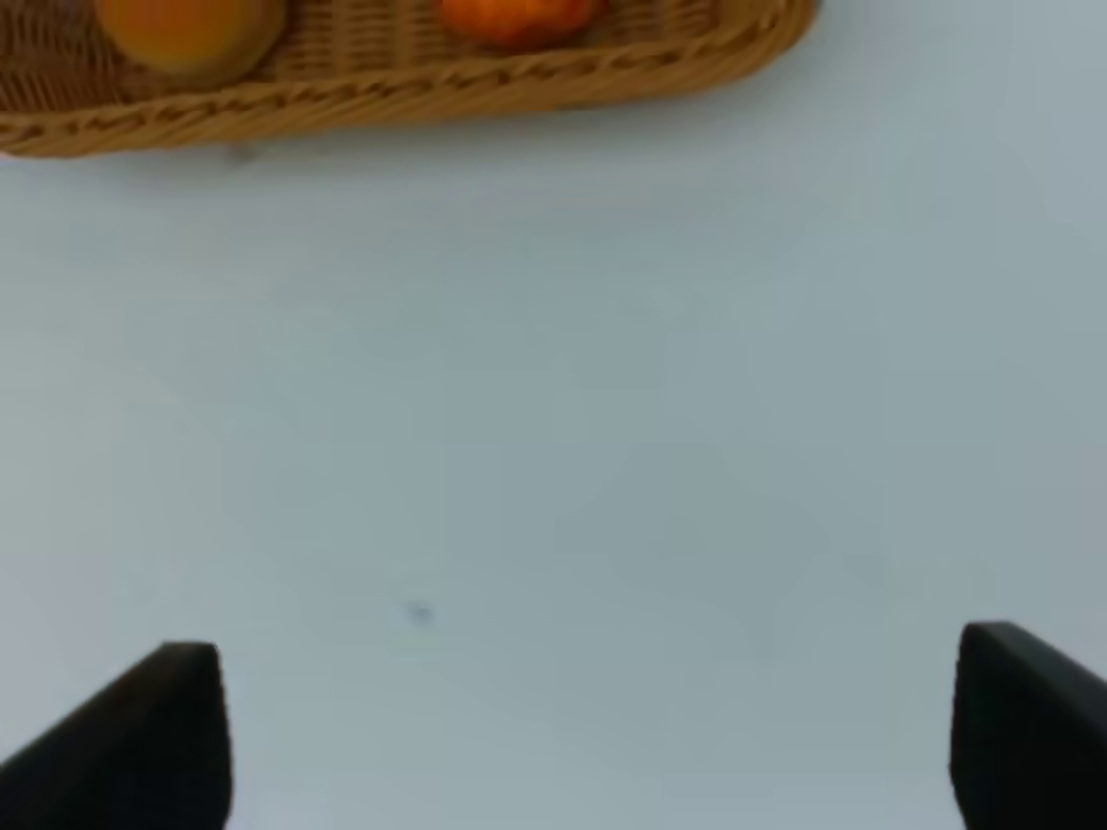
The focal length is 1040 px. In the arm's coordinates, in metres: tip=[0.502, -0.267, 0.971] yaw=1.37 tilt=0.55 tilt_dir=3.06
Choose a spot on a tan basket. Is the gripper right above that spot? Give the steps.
Tan basket: pixel (435, 95)
Going straight down, the gripper lands at: (614, 619)
Offset right in the picture ≈ -0.055 m
Offset up in the picture ≈ 0.167 m
Picture right, in the arm's axes = (cos(yaw), sin(yaw)) = (cos(1.37), sin(1.37)) = (0.199, 0.980)
Picture up, in the arm's axes = (-sin(yaw), cos(yaw)) = (-0.980, 0.199)
Move = offset right · picture right + offset up · picture up = -0.055 · (0.199, 0.980) + 0.167 · (-0.980, 0.199) = (-0.175, -0.021) m
New position = tip + move = (0.502, -0.267) + (-0.175, -0.021) = (0.327, -0.288) m
Distance to move = √((-0.175)² + (-0.021)²) = 0.176 m
Lined up (within 0.02 m)? 0.176 ≥ 0.02, so no
